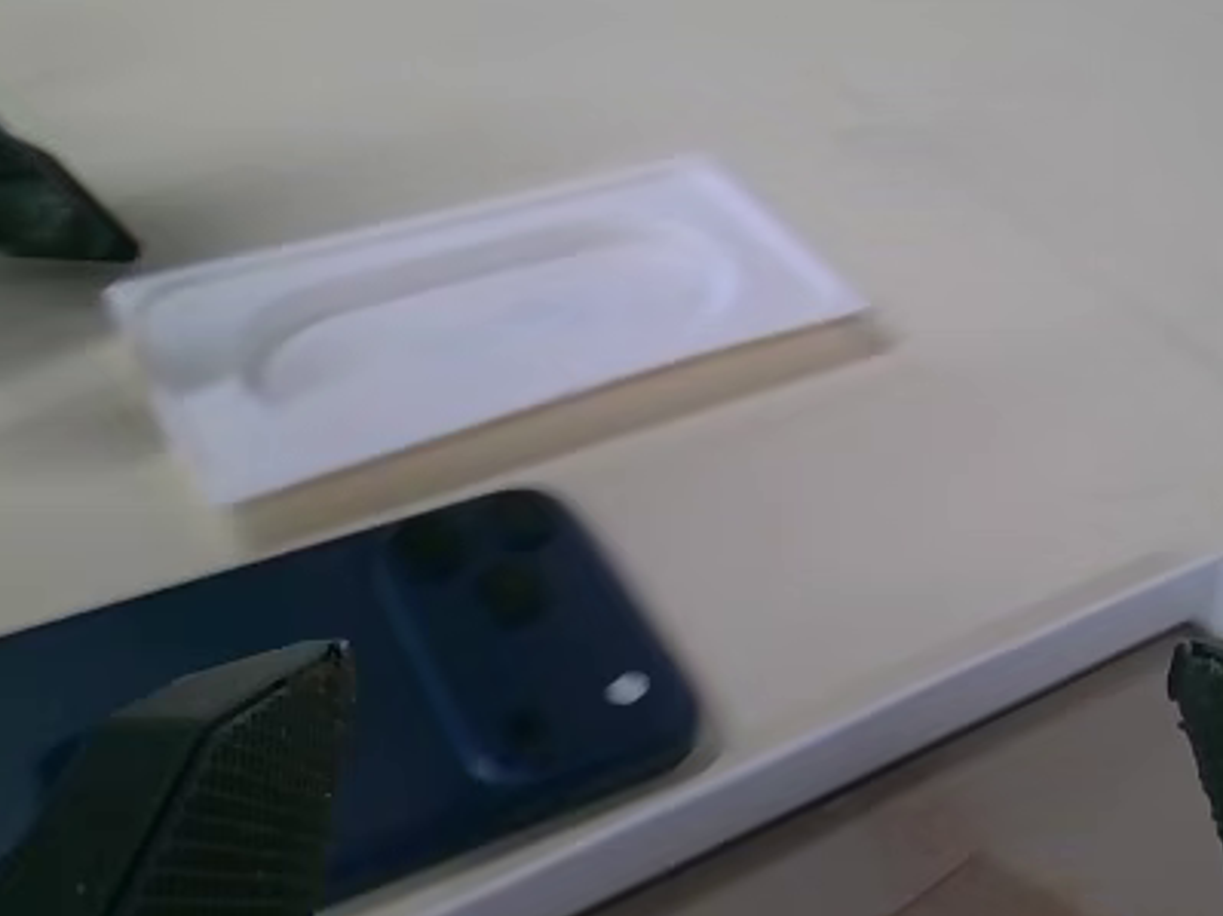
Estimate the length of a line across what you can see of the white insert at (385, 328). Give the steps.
True size ≈ 17.2 cm
Edges: (154, 399), (767, 213)
Size in the image = √((767 - 154)² + (399 - 213)²) = 641 px
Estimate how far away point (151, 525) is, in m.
0.253
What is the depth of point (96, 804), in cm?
6.9
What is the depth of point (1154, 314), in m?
0.309
